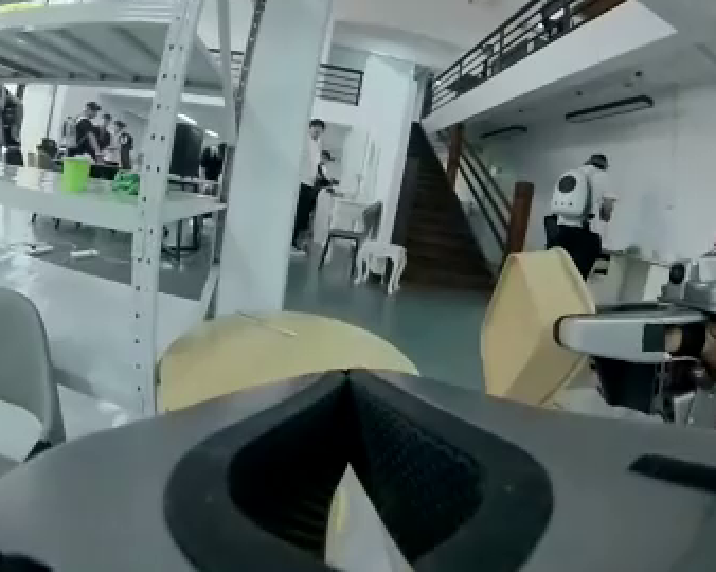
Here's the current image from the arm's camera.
[INFO] container position in the image: (x=532, y=316)
[INFO] the point at (x=337, y=335) z distance from camera: 946 mm.
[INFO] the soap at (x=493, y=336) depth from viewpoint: No soap in view.
[INFO] camera range to the table at (x=257, y=356): 759 mm.
[INFO] the point at (x=354, y=225) depth beyond the point at (x=443, y=306): 649 mm.
